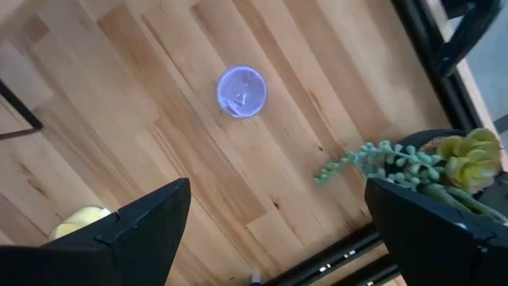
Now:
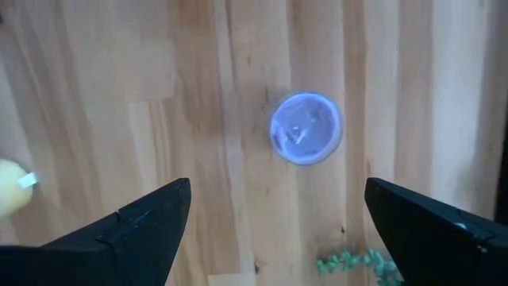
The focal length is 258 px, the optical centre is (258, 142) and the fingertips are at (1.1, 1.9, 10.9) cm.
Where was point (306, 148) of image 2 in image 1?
[253, 104]
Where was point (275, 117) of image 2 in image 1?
[219, 96]
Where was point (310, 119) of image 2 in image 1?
[244, 84]
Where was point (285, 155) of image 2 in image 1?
[241, 116]
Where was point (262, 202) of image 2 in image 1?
[254, 158]
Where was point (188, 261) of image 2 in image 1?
[229, 222]
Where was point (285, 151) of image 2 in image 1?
[239, 113]
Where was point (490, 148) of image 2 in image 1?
[396, 35]
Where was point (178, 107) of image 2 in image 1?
[166, 122]
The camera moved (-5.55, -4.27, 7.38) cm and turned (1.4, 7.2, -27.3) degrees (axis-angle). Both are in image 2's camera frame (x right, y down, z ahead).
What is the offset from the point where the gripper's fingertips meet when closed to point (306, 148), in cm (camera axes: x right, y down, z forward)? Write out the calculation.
Match in image 1: (253, 104)
Lens distortion: small
Without the rotation = (253, 104) rotated by (-1.4, -7.2, 27.3) degrees = (238, 104)
Shift in x = 238 - 306 = -68 px
Pixels from centre = 238 - 258 = -20 px
Depth = (focal length * move right - pixels from centre * move ahead) / shift = (258 * (-5.55) - (-20) * 7.38) / (-68) = (-1431.9 - (-147.6)) / (-68) = -1284.3 / (-68) = 18.9 cm
Right of the camera = (x - centre x) * depth / focal length = (306 - 258) * 18.9 / 258 = 3.5 cm
Down from the camera = (y - centre y) * depth / focal length = (148 - 142) * 18.9 / 258 = 0.4 cm
Offset = (right, down, depth) - fingertips = (3.5, 0.4, 18.9) - (1.1, 1.9, 10.9) = (2.4, -1.5, 8.0) cm
Is that point where the fingertips would close? no
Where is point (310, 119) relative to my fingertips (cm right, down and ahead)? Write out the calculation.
Match in image 1: (244, 84)
Lens distortion: small
Without the rotation = (244, 84) rotated by (-1.4, -7.2, 27.3) degrees = (239, 82)
Shift in x = 239 - 310 = -71 px
Pixels from centre = 239 - 258 = -19 px
Depth = (focal length * move right - pixels from centre * move ahead) / shift = (258 * (-5.55) - (-19) * 7.38) / (-71) = (-1431.9 - (-140.22)) / (-71) = -1291.68 / (-71) = 18.2 cm
Right of the camera = (x - centre x) * depth / focal length = (310 - 258) * 18.2 / 258 = 3.7 cm
Down from the camera = (y - centre y) * depth / focal length = (119 - 142) * 18.2 / 258 = -1.6 cm
Offset = (right, down, depth) - fingertips = (3.7, -1.6, 18.2) - (1.1, 1.9, 10.9) = (2.6, -3.5, 7.3) cm
Is that point where the fingertips would close? no
